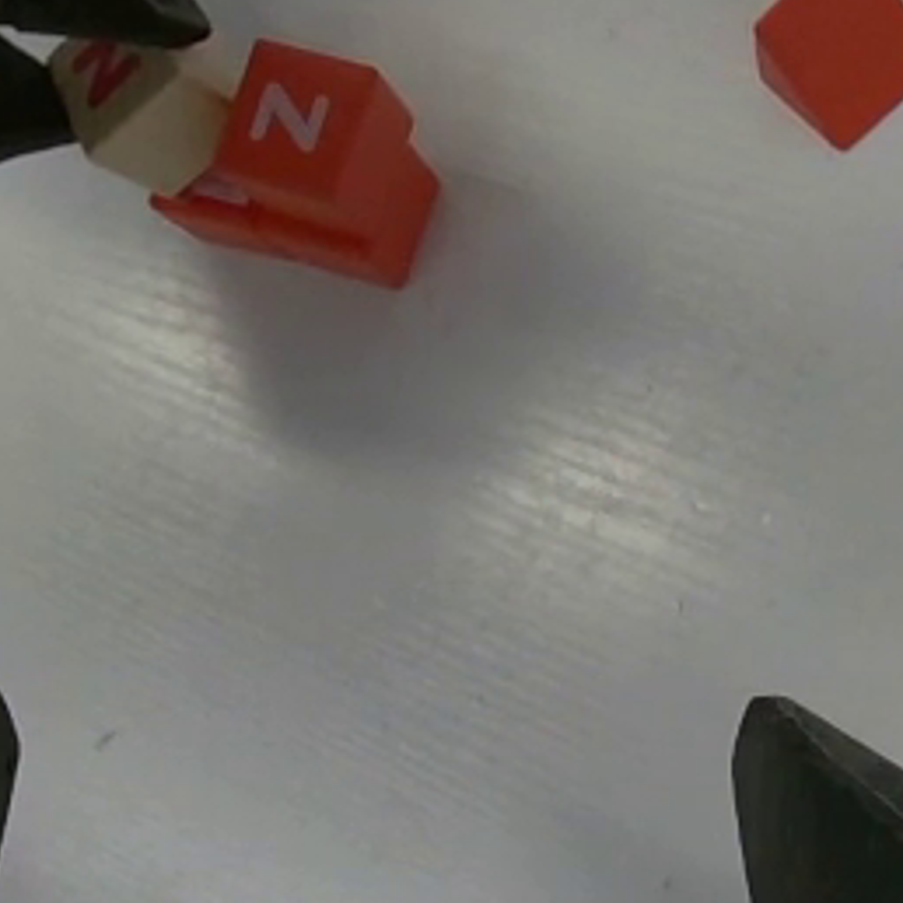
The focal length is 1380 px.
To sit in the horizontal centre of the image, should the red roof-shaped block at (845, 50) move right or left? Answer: left
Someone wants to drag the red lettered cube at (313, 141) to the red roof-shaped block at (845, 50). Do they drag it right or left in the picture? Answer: right
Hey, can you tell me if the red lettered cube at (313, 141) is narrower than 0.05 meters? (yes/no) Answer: yes
